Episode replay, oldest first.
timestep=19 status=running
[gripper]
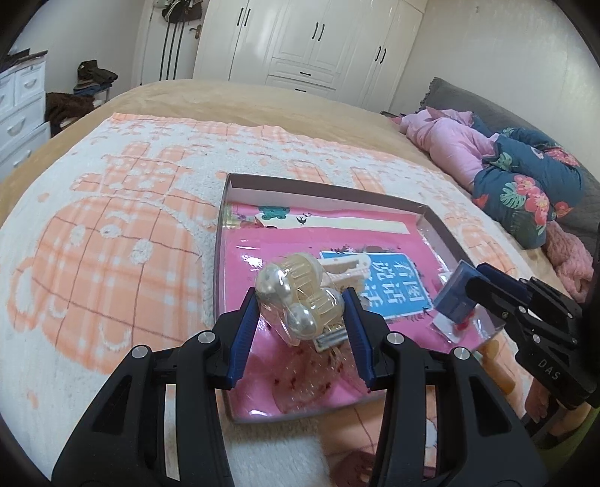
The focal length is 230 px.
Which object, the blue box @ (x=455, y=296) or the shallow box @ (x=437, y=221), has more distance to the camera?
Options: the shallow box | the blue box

the shallow box

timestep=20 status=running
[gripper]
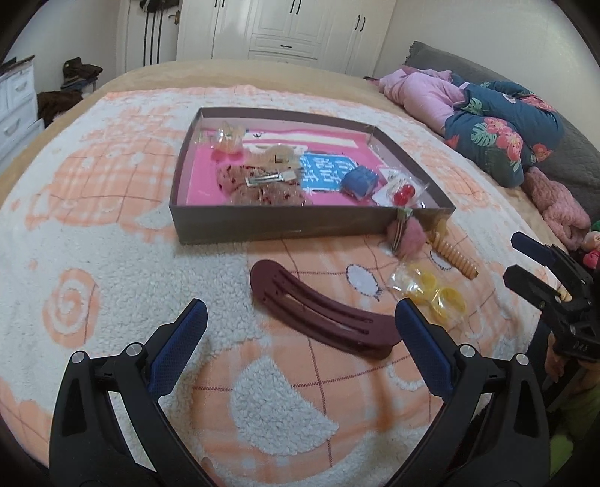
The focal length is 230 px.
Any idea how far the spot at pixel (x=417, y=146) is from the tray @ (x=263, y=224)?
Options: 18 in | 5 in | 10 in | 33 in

18 in

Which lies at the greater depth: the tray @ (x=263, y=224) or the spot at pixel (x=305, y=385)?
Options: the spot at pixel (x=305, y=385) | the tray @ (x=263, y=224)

the tray @ (x=263, y=224)

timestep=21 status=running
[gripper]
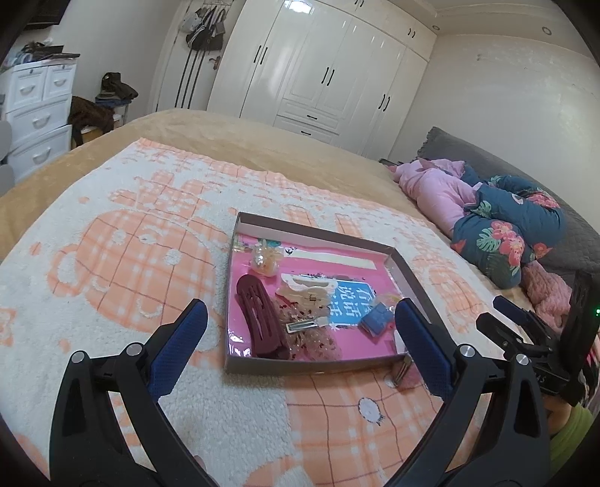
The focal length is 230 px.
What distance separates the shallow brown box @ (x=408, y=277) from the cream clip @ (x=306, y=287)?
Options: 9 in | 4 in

9 in

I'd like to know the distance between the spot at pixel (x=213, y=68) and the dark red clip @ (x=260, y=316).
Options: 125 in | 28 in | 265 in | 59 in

125 in

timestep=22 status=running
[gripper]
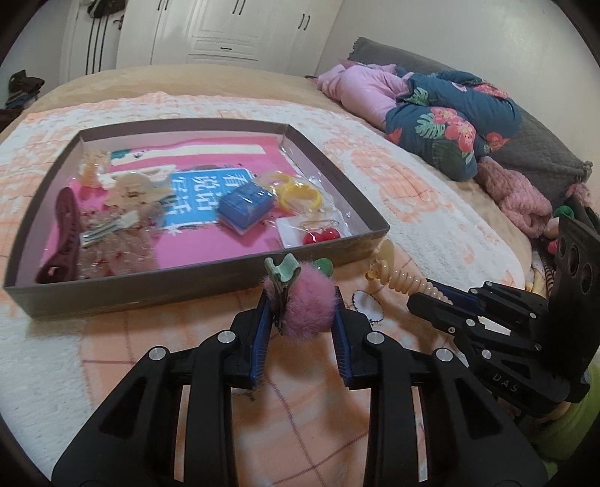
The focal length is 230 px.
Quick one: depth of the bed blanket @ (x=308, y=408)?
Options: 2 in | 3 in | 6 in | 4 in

4 in

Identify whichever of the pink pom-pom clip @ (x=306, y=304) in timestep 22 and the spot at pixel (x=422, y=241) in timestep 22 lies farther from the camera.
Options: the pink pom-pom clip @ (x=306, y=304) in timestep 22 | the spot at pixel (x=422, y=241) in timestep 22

the spot at pixel (x=422, y=241) in timestep 22

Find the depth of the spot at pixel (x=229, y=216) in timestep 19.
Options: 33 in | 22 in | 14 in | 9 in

9 in

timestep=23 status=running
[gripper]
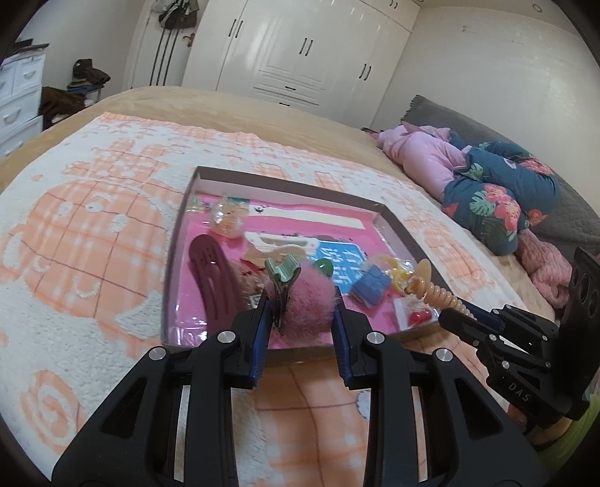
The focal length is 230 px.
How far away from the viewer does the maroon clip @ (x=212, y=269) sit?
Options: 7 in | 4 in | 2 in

7 in

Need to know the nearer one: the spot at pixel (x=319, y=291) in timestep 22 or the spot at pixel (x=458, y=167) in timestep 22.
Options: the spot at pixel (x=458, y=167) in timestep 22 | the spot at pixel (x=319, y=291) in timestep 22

the spot at pixel (x=319, y=291) in timestep 22

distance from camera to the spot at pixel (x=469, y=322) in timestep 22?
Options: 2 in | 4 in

4 in

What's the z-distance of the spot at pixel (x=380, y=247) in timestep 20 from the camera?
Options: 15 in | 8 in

8 in

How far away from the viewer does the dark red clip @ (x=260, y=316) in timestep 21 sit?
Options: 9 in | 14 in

9 in

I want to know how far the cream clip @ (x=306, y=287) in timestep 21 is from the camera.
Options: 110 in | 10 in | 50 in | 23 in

10 in

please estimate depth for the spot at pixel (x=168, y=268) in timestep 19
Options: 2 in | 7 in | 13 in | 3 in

7 in

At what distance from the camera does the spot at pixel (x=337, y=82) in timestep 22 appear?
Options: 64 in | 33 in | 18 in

33 in

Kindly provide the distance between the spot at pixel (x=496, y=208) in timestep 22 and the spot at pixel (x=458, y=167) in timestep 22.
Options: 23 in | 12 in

12 in

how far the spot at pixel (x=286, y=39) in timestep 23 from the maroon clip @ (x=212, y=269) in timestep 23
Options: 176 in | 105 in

105 in

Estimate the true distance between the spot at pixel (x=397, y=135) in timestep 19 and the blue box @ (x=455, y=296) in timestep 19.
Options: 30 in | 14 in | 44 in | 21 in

44 in

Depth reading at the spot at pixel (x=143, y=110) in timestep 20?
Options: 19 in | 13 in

13 in

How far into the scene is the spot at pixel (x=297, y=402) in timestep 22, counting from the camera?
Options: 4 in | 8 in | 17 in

4 in

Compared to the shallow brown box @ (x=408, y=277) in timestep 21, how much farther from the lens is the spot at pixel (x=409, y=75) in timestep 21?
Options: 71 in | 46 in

71 in

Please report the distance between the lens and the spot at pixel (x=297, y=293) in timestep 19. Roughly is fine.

4 in

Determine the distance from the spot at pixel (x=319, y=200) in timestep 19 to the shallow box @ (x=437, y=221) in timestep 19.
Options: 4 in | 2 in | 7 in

7 in

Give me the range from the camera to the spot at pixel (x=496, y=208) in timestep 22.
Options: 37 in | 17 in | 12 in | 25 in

25 in

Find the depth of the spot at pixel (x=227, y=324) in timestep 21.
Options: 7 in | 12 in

7 in

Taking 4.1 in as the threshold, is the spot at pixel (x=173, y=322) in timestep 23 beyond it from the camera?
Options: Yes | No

Yes

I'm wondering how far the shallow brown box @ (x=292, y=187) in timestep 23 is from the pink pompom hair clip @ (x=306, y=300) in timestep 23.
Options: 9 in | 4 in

9 in

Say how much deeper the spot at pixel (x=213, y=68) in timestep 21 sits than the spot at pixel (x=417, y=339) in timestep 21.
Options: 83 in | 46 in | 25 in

83 in

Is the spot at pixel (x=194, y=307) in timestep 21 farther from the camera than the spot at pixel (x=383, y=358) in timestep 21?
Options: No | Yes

No

